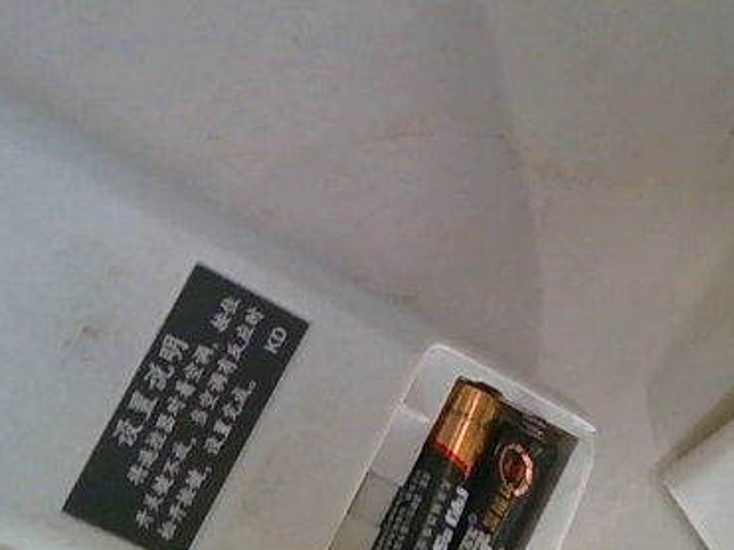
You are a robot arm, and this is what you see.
If the wrist camera were aimed at the batteries, which way should it pan to aim at the remote control, left or right?
Left
If something were placed exactly halfway between the batteries and the remote control, would it appear to the right of the batteries?
No
If a printer prints this photo starting from its bottom edge, which of the remote control or the batteries gets printed first?
The batteries
If the photo is rotated 90 degrees clockwise, which ends up farther left: the batteries or the remote control?
The batteries
